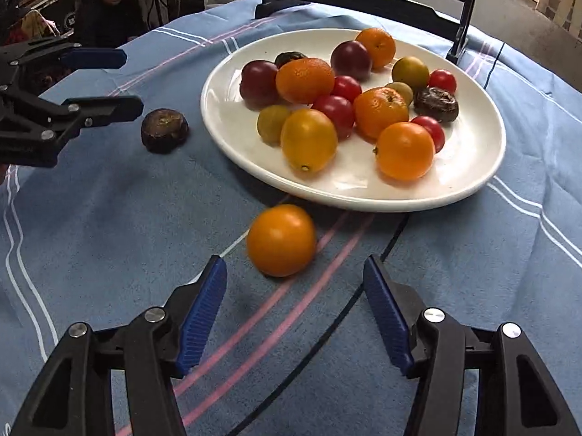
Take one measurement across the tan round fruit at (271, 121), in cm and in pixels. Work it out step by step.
Physical size ≈ 2.8 cm
Edges: (264, 141), (278, 104)
Size in pixels = √((278 - 264)² + (141 - 104)²) = 40 px
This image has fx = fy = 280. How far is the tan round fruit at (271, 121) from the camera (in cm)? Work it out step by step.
Depth = focal length × physical size / size in pixels = 280 × 2.8 / 40 = 19.6 cm
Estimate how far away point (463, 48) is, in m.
0.327
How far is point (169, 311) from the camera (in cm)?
7.8
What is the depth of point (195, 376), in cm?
10.9
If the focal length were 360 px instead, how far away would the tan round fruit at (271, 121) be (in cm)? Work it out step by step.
Depth = focal length × physical size / size in pixels = 360 × 2.8 / 40 = 25.2 cm
